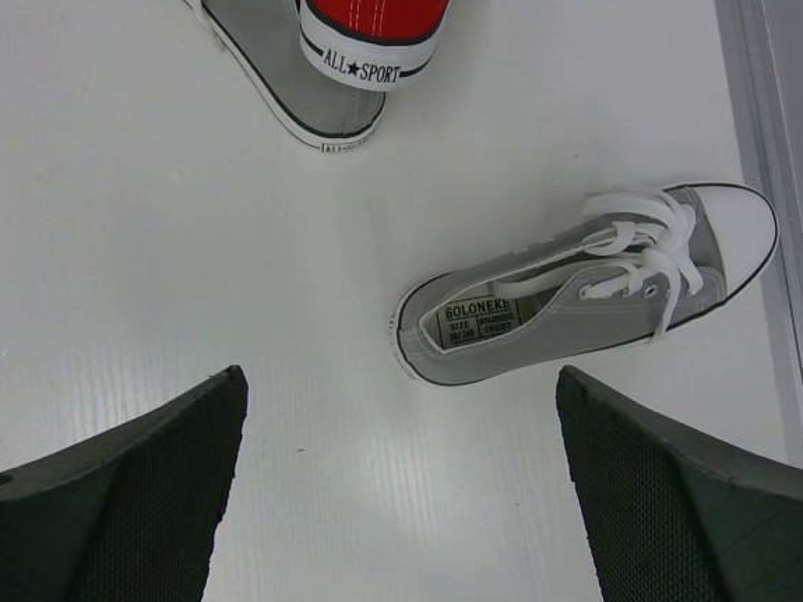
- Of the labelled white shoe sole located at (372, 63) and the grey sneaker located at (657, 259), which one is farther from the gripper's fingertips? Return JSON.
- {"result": "grey sneaker"}
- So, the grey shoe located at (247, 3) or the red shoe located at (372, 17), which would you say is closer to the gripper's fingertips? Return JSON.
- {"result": "red shoe"}
